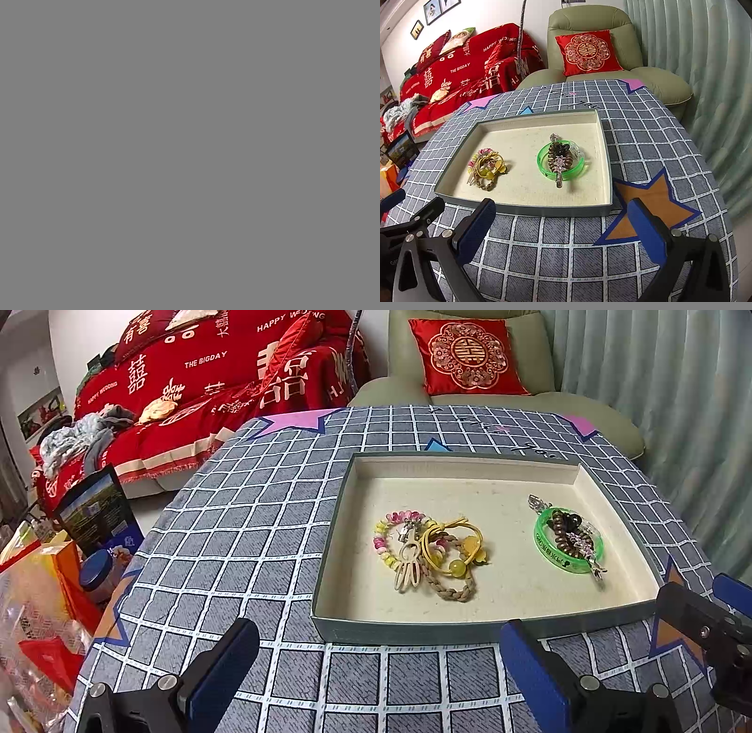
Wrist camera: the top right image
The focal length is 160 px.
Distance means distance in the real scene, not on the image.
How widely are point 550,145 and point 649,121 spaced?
240 mm

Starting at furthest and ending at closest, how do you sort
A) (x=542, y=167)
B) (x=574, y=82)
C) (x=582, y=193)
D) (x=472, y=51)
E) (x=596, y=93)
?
(x=472, y=51) → (x=574, y=82) → (x=596, y=93) → (x=542, y=167) → (x=582, y=193)

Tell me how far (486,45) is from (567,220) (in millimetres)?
1778

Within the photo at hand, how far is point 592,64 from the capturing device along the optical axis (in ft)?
3.033

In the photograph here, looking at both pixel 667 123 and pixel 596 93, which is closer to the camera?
pixel 667 123

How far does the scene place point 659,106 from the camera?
0.360m

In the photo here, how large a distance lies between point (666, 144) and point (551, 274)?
0.295m

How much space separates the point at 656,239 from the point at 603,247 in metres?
0.115

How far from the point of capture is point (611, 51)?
3.011 feet

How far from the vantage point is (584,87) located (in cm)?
49.1

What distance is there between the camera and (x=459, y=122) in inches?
18.09

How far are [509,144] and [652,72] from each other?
952 millimetres

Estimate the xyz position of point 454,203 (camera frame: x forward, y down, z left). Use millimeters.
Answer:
(209, 89, 194)

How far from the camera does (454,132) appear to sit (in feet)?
1.353

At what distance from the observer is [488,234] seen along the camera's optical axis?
0.178 m

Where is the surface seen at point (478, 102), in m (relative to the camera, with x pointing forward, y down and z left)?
(0.564, -0.208, 0.365)

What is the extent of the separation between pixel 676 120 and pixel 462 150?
0.502 m

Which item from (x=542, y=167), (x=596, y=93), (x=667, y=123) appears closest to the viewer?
(x=542, y=167)

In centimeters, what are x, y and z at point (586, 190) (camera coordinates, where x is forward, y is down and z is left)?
(21.7, 5.6, -2.9)

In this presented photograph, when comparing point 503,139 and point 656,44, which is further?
point 656,44

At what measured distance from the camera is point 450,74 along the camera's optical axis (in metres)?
1.321

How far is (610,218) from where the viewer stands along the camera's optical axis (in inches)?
7.22

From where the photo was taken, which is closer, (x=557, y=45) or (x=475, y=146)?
(x=475, y=146)
